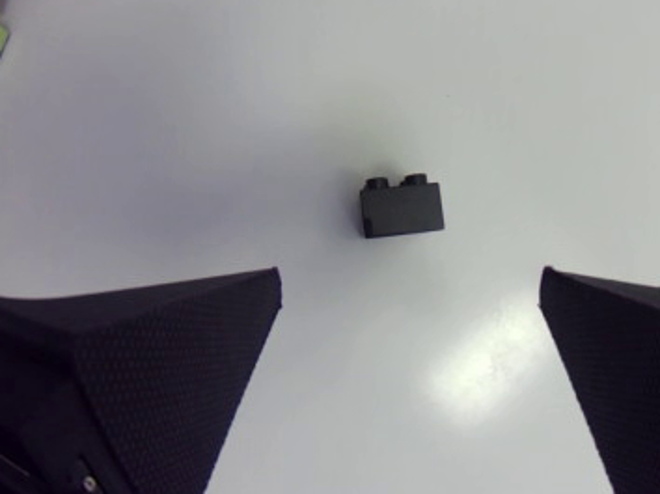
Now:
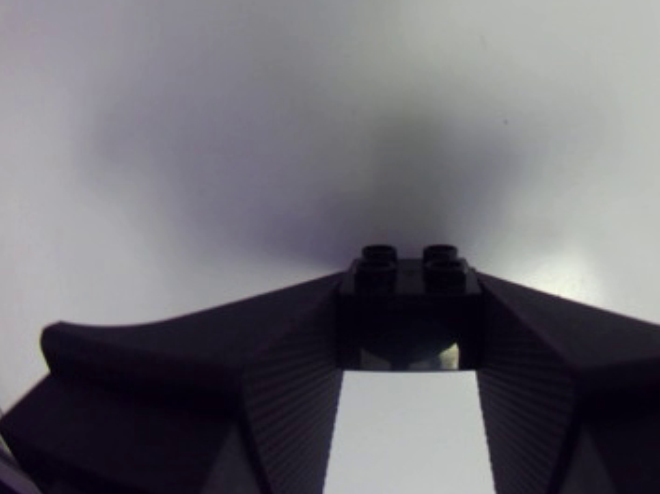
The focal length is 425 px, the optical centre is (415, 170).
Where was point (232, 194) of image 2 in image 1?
[279, 163]
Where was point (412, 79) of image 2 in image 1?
[389, 77]
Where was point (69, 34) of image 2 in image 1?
[126, 70]
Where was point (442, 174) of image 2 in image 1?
[416, 130]
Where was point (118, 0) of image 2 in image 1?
[171, 45]
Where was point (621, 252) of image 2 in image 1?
[540, 166]
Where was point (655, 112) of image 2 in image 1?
[540, 79]
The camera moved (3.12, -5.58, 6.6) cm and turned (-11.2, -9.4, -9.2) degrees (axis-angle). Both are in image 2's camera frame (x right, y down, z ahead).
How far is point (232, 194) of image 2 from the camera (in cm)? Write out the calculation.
Match in image 1: (279, 163)
Lens distortion: too large to triangulate
Estimated depth ≈ 12.6 cm
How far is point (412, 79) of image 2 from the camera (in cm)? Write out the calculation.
Match in image 1: (389, 77)
Lens distortion: small
Without the rotation = (389, 77) rotated by (11.2, 9.4, 9.2) degrees = (483, -13)
Shift in y = -13 − 79 = -92 px
Pixels from centre = -13 − 170 = -183 px
Depth = (focal length × move down − pixels from centre × move ahead) / shift = (425 × (-5.58) − (-183) × 6.6) / (-92) = (-2371.5 − (-1207.8)) / (-92) = -1163.7 / (-92) = 12.6 cm
